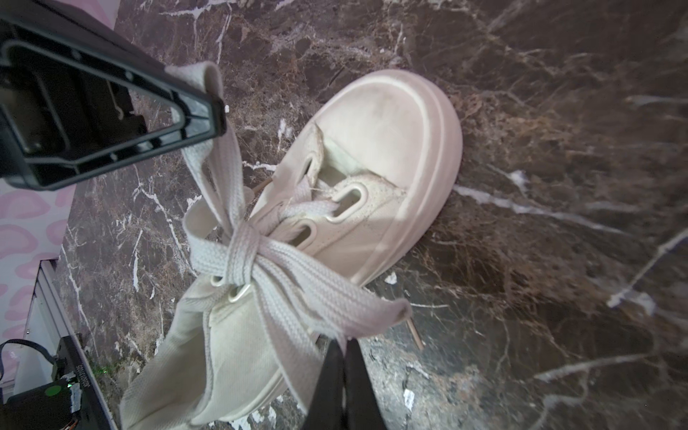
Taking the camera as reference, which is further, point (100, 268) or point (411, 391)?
point (100, 268)

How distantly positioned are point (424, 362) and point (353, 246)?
8.6 centimetres

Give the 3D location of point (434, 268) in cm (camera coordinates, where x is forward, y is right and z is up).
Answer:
(14.8, 5.6, -3.0)

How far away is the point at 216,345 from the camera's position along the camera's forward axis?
0.122m

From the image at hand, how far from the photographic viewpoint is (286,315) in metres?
0.099

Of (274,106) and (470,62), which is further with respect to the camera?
(274,106)

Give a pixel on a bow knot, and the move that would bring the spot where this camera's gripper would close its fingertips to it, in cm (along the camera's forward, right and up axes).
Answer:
(241, 253), offset (1.4, -4.5, 3.5)

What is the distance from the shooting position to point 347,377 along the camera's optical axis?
7.2 cm

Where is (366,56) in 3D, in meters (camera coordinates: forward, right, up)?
(0.180, 0.017, 0.112)

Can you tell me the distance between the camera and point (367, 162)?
12.1 cm

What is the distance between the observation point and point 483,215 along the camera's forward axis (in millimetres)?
137

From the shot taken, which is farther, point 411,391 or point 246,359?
point 411,391

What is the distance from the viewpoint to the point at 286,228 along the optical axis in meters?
0.122

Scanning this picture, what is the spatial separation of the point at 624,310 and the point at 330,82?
0.700 feet

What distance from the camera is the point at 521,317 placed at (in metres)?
0.126

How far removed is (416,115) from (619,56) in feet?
0.335

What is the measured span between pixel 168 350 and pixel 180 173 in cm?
22.0

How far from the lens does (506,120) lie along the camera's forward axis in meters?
0.135
